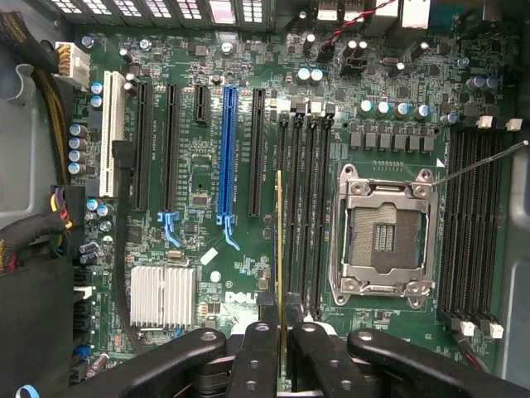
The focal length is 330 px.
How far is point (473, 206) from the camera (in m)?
0.236
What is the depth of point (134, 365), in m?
0.084
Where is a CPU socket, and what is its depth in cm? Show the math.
Location: (383, 220)
Opposite edges: (380, 295), (386, 181)
Apparent span = √((386 − 380)² + (295 − 181)²) = 114 px
Actual span ≈ 8.2 cm
Depth = focal length × actual span / apparent span = 330 × 8.2 / 114 = 23.7 cm
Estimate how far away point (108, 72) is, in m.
0.219
